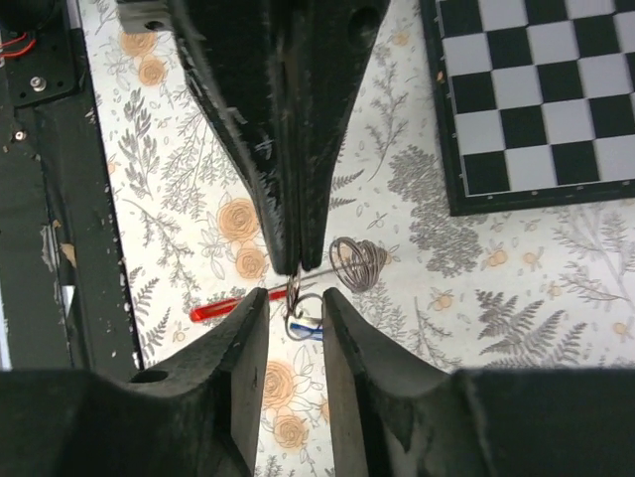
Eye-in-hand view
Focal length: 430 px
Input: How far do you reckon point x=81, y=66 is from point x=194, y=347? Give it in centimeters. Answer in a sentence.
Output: The distance separating point x=81, y=66 and point x=194, y=347 is roughly 43cm.
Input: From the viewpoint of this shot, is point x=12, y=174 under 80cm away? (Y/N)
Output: Y.
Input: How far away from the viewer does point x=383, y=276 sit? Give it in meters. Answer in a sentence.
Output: The z-distance from the camera to point x=383, y=276 is 0.37m.
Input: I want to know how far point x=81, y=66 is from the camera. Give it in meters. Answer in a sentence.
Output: Point x=81, y=66 lies at roughly 0.42m from the camera.
